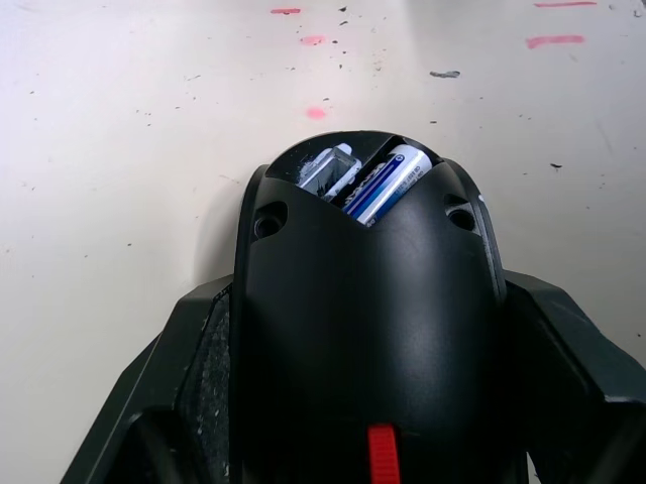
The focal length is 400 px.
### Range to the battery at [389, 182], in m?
About 0.092 metres.

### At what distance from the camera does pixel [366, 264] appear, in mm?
About 81 millimetres.

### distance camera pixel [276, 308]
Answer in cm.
About 7.8 centimetres.

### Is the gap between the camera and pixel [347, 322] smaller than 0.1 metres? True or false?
True.

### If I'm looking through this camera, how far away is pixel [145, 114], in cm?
About 13.2 centimetres.

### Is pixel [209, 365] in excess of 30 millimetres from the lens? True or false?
True.

